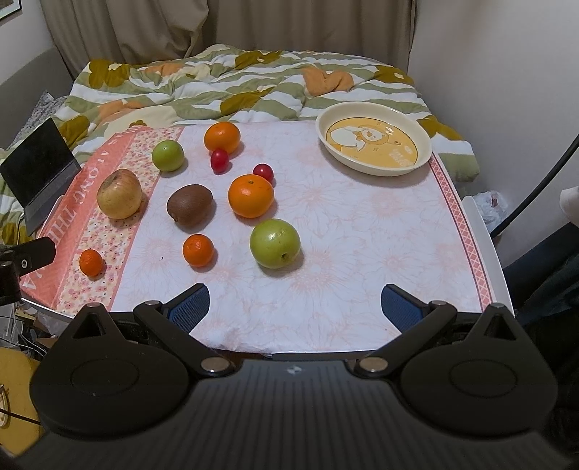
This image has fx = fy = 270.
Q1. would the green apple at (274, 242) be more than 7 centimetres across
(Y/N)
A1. N

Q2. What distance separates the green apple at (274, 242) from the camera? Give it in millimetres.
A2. Approximately 275 millimetres.

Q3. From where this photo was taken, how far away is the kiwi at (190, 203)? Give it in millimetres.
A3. Roughly 317 millimetres.

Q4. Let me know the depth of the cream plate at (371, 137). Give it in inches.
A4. 17.7 inches.

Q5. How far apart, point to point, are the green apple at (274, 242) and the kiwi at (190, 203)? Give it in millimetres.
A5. 124 millimetres or so.

